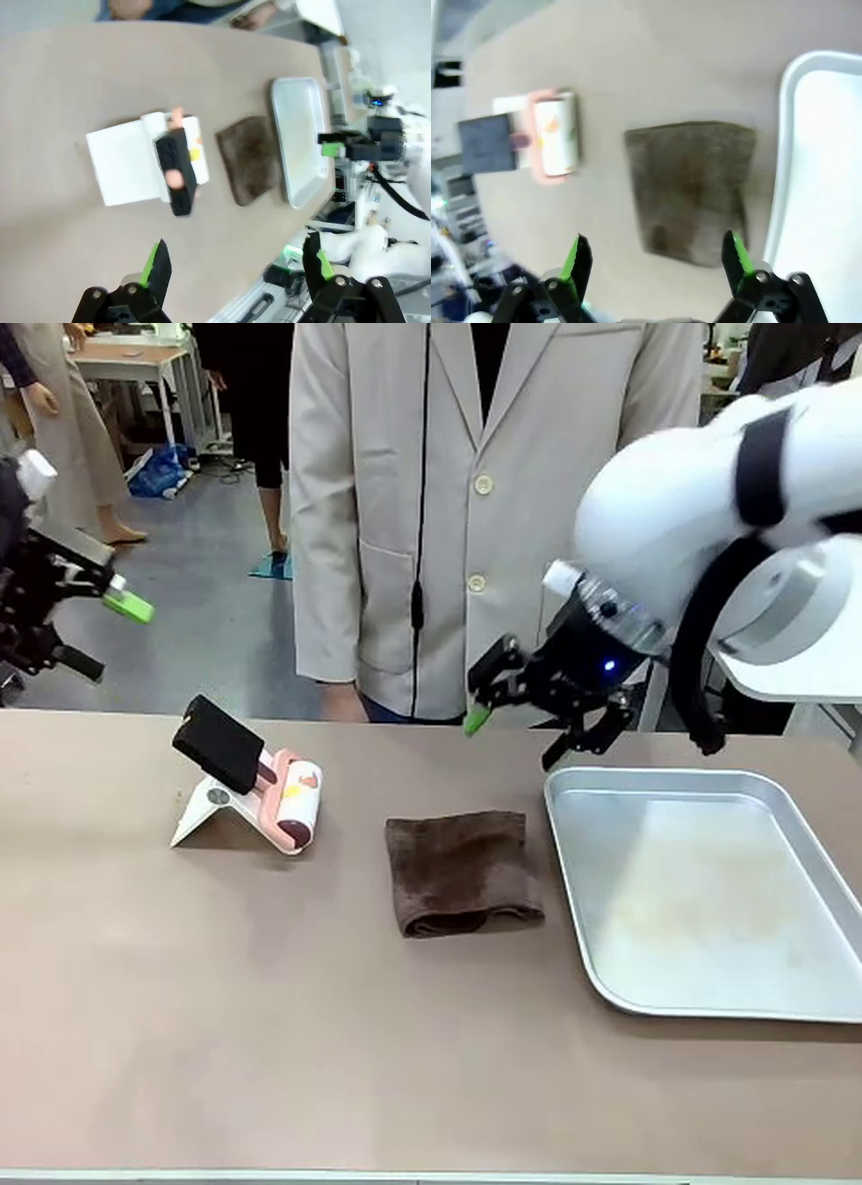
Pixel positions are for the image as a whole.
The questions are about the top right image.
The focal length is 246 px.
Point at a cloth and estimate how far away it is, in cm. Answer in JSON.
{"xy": [690, 188], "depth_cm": 28.1}
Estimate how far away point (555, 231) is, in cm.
45.3
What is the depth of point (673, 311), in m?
0.358
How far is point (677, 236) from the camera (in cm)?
30.3
